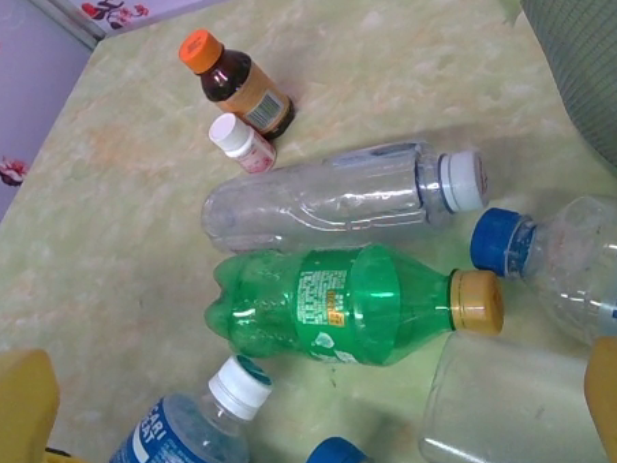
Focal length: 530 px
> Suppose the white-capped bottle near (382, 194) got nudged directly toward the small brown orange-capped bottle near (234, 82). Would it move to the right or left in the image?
Left.
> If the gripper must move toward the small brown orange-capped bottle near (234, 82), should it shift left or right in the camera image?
Left.
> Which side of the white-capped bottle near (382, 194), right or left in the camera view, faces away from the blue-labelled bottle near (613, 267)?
Left.
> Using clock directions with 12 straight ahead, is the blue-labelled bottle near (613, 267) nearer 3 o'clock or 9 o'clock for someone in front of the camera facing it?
9 o'clock.
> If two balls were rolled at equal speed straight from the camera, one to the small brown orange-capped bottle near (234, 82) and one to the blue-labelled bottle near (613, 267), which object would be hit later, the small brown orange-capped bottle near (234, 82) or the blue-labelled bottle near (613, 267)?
The small brown orange-capped bottle.
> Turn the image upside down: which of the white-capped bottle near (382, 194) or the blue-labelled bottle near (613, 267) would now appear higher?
The blue-labelled bottle.
